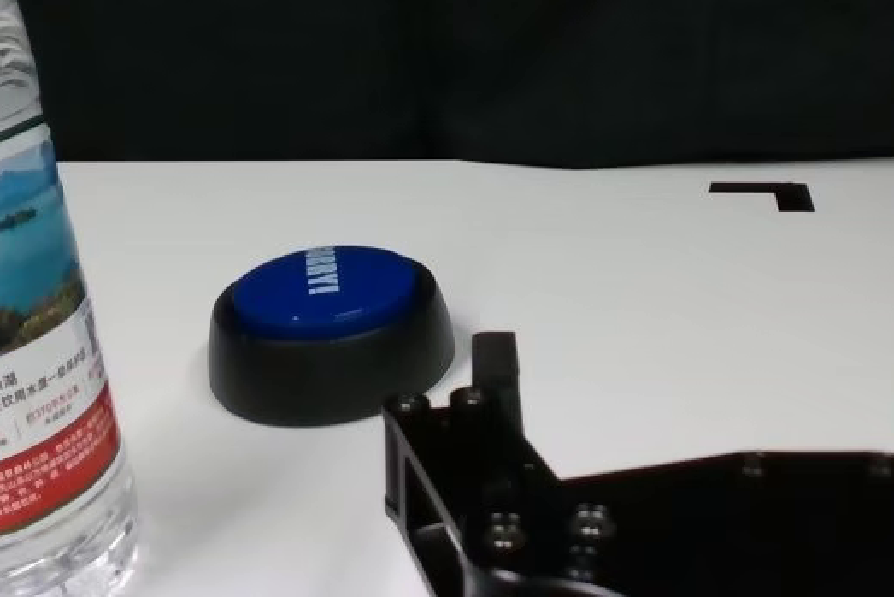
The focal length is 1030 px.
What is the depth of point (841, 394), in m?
0.334
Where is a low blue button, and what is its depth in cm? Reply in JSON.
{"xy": [330, 327], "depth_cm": 33.2}
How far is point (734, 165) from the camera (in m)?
0.556
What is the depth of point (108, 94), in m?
0.624
